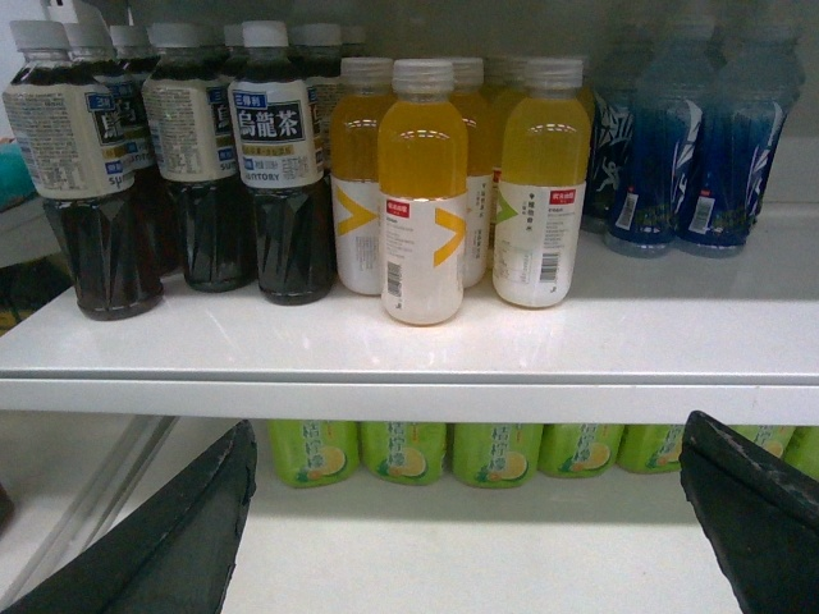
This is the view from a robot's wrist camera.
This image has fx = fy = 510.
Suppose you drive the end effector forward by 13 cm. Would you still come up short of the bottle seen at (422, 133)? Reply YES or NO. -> YES.
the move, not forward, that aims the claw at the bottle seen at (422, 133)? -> Shift it 1.0 cm left and 0.8 cm up.
